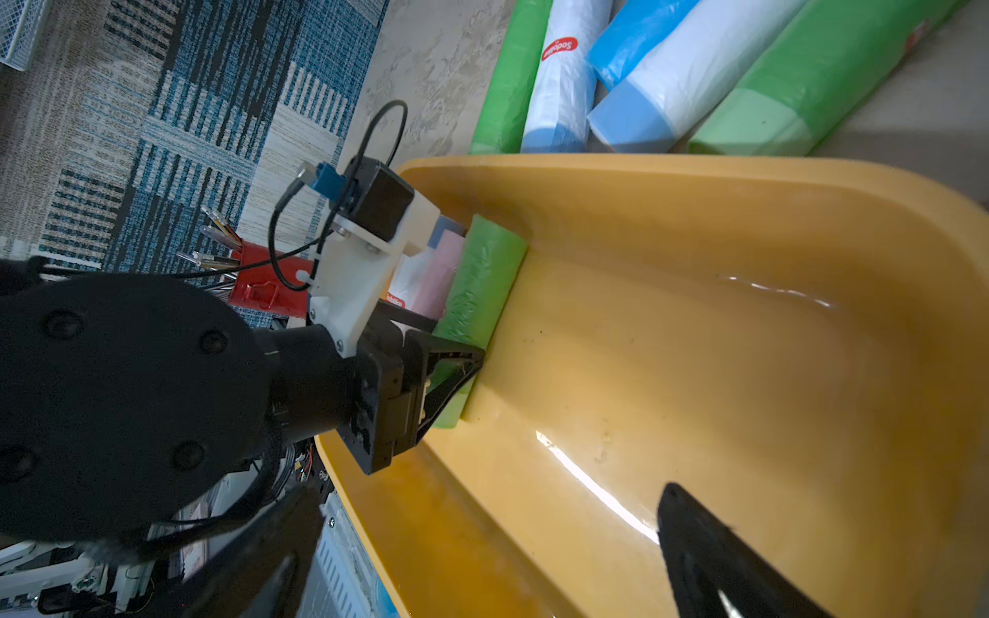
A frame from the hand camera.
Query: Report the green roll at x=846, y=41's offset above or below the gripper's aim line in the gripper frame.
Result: Measured in the wrist cam image, the green roll at x=846, y=41's vertical distance from the end effector's aim line is 115 millimeters up.
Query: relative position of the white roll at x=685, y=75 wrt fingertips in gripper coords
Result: The three-part move needed to put the fingertips on the white roll at x=685, y=75 is 103 millimeters to the right, 108 millimeters up and 153 millimeters forward.
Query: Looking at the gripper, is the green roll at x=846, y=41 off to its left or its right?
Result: Compared with the jaws, the green roll at x=846, y=41 is off to the right.
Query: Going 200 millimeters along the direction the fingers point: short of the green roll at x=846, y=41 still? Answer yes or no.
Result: no
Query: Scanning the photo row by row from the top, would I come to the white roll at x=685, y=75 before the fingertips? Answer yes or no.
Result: Yes.
